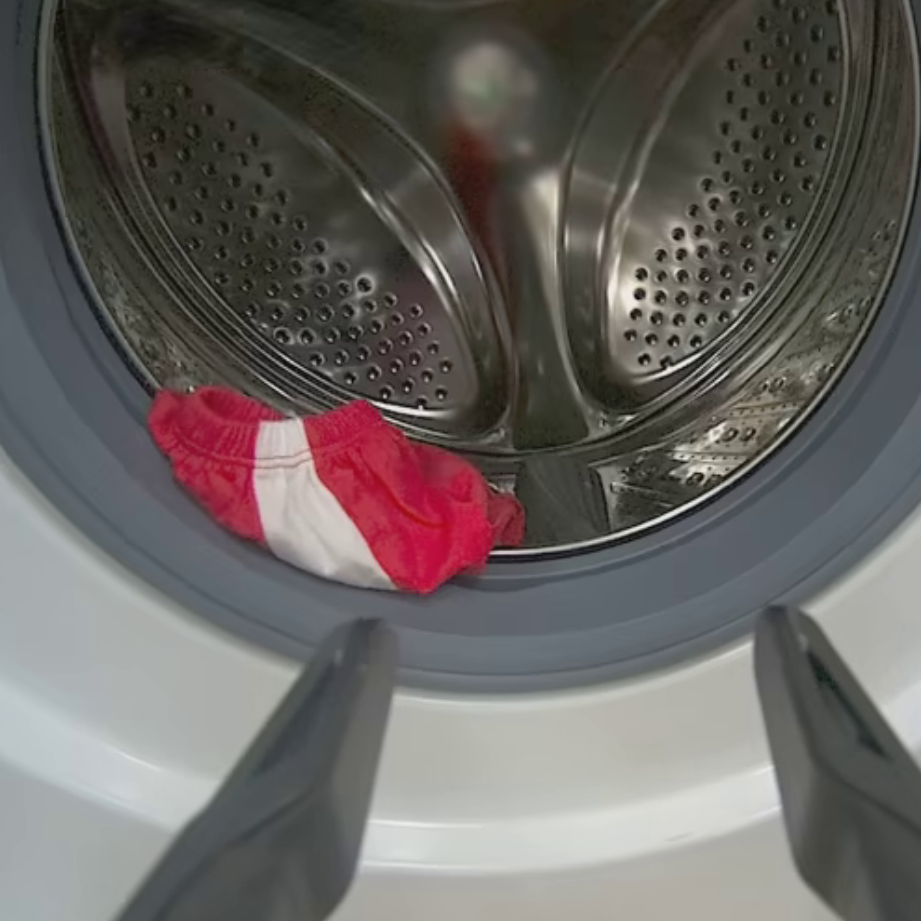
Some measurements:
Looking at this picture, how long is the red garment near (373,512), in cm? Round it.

About 13 cm

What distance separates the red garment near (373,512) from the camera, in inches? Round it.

About 13 in

